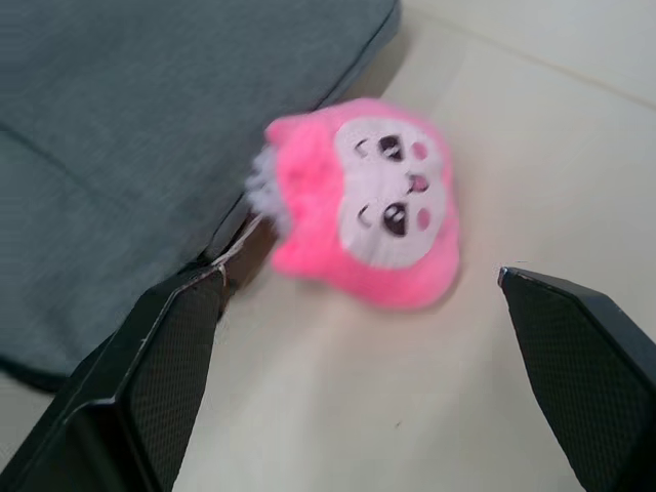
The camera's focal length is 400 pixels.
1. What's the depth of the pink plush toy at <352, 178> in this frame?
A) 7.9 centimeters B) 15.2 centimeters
B
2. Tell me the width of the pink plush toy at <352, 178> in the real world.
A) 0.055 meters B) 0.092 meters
B
